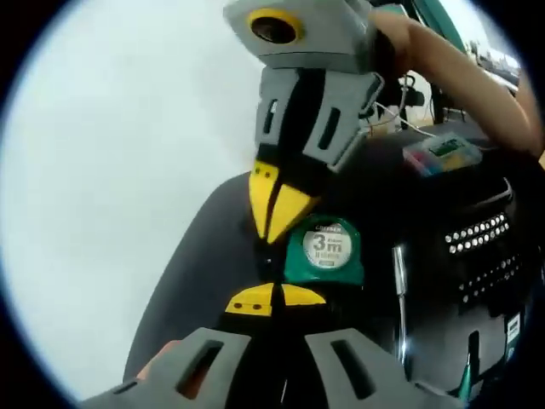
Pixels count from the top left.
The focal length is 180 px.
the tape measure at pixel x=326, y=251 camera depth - 4.6 inches
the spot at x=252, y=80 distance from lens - 26.6 inches
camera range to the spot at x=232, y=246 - 8.4 inches
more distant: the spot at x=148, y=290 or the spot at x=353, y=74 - the spot at x=148, y=290
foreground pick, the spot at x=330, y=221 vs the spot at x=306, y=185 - the spot at x=306, y=185
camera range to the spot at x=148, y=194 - 10.7 inches
